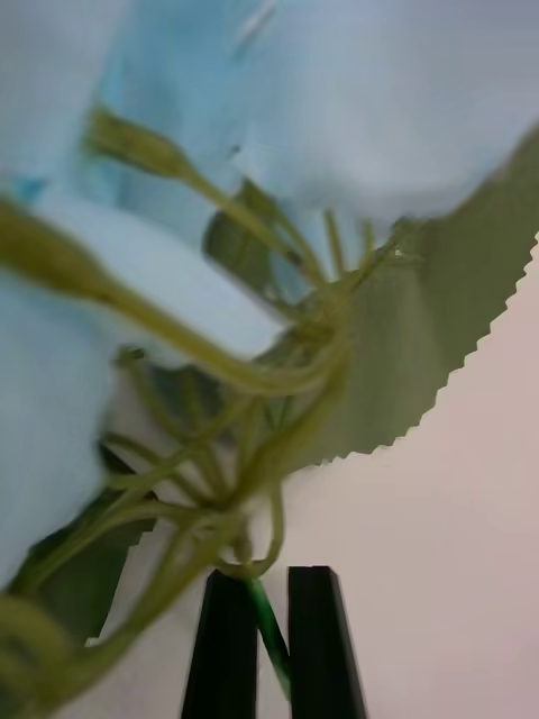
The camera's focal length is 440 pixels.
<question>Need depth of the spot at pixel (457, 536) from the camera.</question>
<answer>The camera sees the spot at pixel (457, 536) at a depth of 14.4 cm.</answer>
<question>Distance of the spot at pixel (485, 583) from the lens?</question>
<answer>The spot at pixel (485, 583) sits 15.2 cm from the camera.</answer>
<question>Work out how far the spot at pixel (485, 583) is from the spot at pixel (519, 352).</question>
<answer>The distance from the spot at pixel (485, 583) to the spot at pixel (519, 352) is 8.1 cm.</answer>
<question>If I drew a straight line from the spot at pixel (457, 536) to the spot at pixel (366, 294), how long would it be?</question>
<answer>From the spot at pixel (457, 536) to the spot at pixel (366, 294) it is 8.6 cm.</answer>
